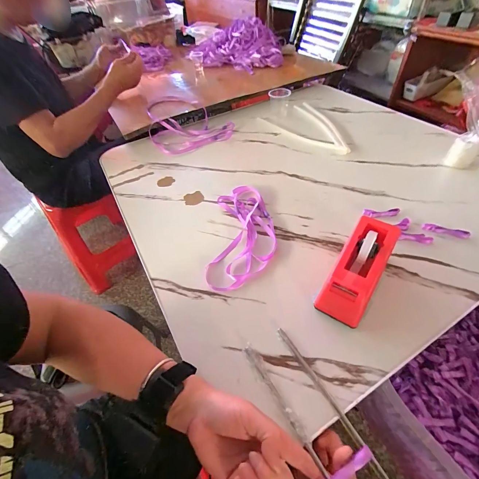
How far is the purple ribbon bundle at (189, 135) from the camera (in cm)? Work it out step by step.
Edges: (149, 130), (234, 129)
True size ≈ 26.0 cm
Size in pixels = √((234 − 149)² + (130 − 129)²) = 85 px
Focal length ≈ 270 px
Depth = focal length × true size / size in pixels = 270 × 26.0 / 85 = 82.6 cm
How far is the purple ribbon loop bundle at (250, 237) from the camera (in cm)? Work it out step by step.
Edges: (245, 185), (227, 291)
True size ≈ 19.9 cm
Size in pixels = √((245 − 227)² + (291 − 185)²) = 108 px
Depth = focal length × true size / size in pixels = 270 × 19.9 / 108 = 49.8 cm
